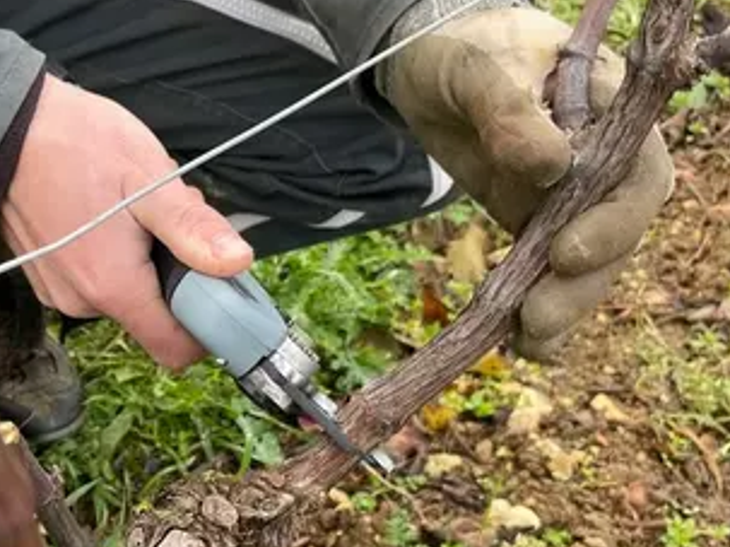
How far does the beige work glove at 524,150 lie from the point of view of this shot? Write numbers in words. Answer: Seven hundred twenty-three millimetres.
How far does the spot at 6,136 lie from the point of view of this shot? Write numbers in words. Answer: Seven hundred eighty-four millimetres.
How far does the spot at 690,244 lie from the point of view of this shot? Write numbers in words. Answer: One thousand forty-seven millimetres.
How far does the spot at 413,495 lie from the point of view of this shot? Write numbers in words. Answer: Nine hundred fourteen millimetres.
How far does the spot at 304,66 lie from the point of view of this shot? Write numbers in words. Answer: Nine hundred thirty-eight millimetres.
